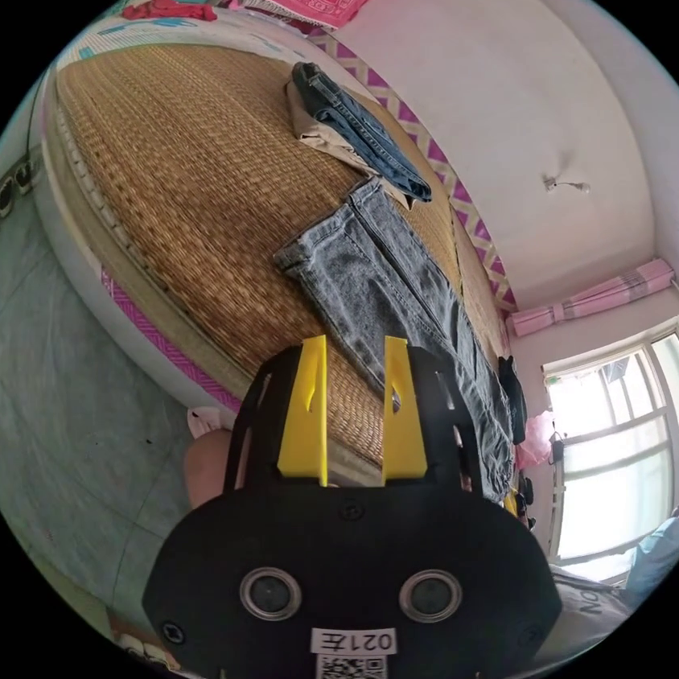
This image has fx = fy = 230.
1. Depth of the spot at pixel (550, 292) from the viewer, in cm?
220.2 cm
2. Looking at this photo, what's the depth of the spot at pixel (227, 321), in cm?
19.4 cm
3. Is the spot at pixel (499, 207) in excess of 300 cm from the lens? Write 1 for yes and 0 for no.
0
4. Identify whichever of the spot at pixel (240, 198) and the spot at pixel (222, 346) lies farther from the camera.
the spot at pixel (240, 198)
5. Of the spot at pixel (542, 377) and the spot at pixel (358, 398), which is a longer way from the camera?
the spot at pixel (542, 377)
